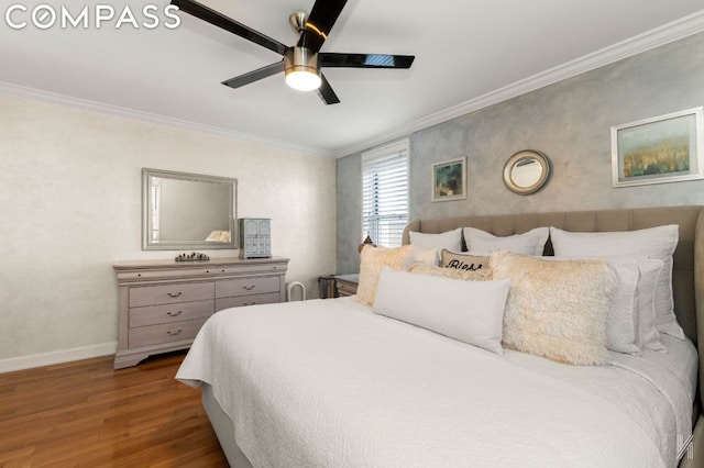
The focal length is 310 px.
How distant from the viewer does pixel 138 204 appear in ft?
10.7

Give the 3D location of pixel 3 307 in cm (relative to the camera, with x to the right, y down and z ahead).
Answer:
(-303, 64, 270)

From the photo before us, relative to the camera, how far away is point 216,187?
369 centimetres

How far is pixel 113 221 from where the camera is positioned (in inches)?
123

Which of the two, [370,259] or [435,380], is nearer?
[435,380]

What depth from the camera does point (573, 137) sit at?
2230 millimetres

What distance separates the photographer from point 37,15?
1.77 m

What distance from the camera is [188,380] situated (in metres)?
1.79

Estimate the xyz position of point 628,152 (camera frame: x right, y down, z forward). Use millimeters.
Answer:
(1776, -526, 1991)

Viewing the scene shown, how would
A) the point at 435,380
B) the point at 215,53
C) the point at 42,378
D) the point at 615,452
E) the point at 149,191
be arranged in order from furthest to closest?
the point at 149,191 > the point at 42,378 > the point at 215,53 > the point at 435,380 > the point at 615,452

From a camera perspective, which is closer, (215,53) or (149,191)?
(215,53)

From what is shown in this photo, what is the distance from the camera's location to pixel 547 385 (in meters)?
0.99

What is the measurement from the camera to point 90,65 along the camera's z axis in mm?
2283

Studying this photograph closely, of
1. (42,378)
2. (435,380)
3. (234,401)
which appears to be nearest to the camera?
(435,380)

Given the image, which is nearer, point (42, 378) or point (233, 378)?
point (233, 378)

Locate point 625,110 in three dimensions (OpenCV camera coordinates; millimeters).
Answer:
(1766, -799, 2004)

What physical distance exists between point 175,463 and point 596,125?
329 centimetres

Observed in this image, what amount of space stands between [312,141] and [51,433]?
3.57 meters

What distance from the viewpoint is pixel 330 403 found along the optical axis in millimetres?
886

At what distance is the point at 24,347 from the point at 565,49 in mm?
4951

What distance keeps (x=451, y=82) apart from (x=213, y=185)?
2.78 metres

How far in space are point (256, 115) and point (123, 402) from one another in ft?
9.00

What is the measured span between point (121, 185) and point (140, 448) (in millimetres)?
2512
